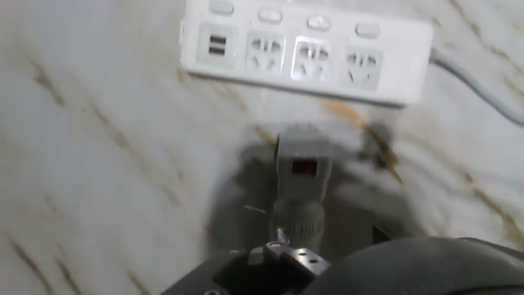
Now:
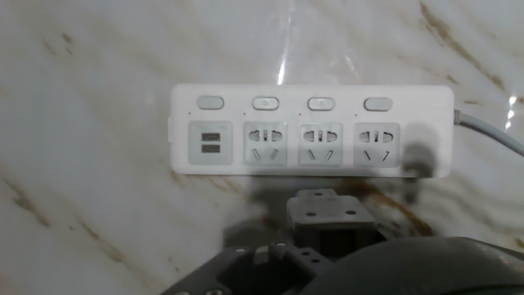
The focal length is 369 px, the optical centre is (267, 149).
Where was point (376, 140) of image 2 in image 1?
[360, 64]
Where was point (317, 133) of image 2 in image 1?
[311, 50]
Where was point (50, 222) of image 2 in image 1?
[65, 101]
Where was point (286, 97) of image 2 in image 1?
[290, 12]
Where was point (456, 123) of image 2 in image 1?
[431, 60]
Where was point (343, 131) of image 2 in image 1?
[333, 52]
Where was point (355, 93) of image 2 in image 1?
[350, 17]
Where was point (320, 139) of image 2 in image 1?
[313, 56]
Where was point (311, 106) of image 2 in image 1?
[310, 23]
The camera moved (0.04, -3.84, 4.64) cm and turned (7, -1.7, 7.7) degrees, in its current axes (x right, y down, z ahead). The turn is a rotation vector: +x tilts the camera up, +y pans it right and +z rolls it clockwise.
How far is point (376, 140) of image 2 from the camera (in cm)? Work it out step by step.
In image 1: (360, 64)
Lens distortion: small
Corrected for the turn = (360, 64) rotated by (-7, 1.7, -7.7) degrees = (360, 98)
Shift in y = 98 − 140 = -42 px
Pixels from centre = 98 − 149 = -51 px
Depth = (focal length × move down − pixels from centre × move ahead) / shift = (369 × (-3.84) − (-51) × 4.64) / (-42) = (-1416.96 − (-236.64)) / (-42) = -1180.32 / (-42) = 28.1 cm
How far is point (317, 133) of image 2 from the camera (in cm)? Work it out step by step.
In image 1: (311, 50)
Lens distortion: small
Corrected for the turn = (311, 50) rotated by (-7, 1.7, -7.7) degrees = (310, 91)
Shift in y = 91 − 133 = -42 px
Pixels from centre = 91 − 149 = -58 px
Depth = (focal length × move down − pixels from centre × move ahead) / shift = (369 × (-3.84) − (-58) × 4.64) / (-42) = (-1416.96 − (-269.12)) / (-42) = -1147.84 / (-42) = 27.3 cm
